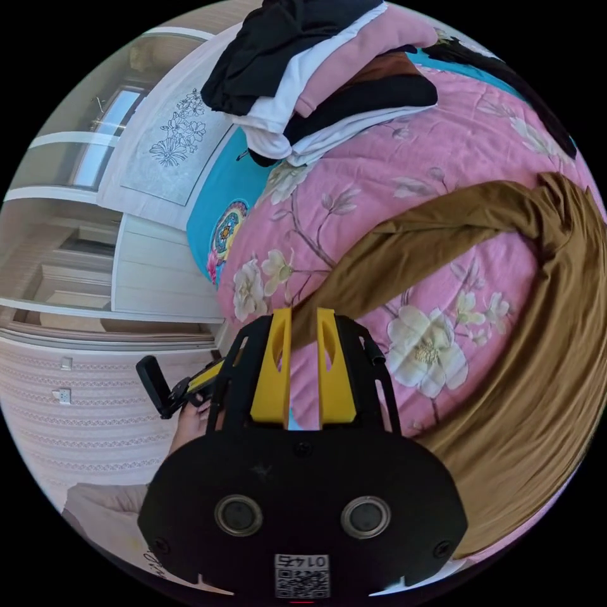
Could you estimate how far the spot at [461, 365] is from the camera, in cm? 12.6 cm
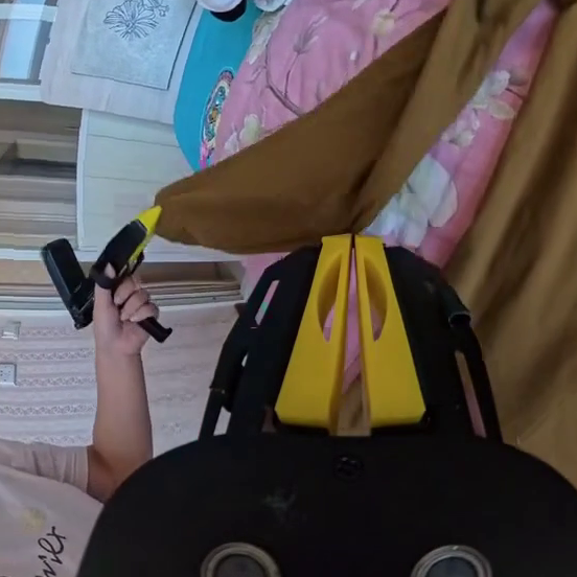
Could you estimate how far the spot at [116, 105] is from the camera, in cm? 75.4 cm
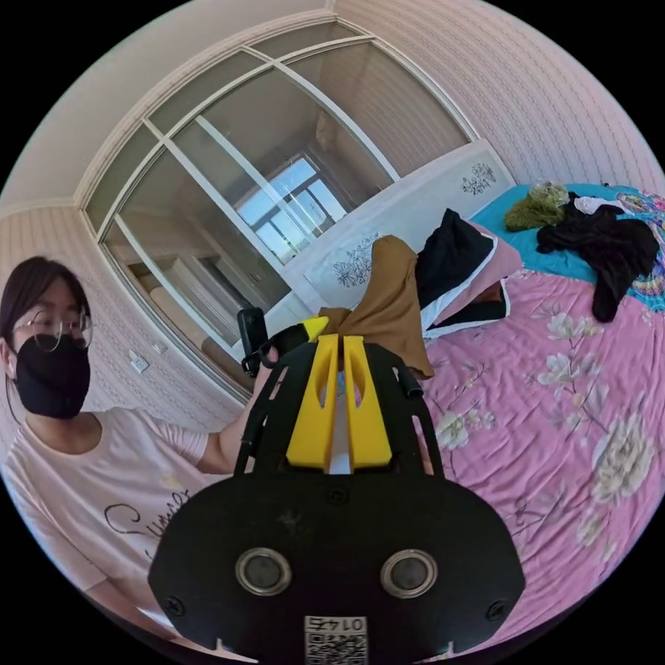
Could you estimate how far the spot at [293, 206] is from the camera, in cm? 112.7 cm
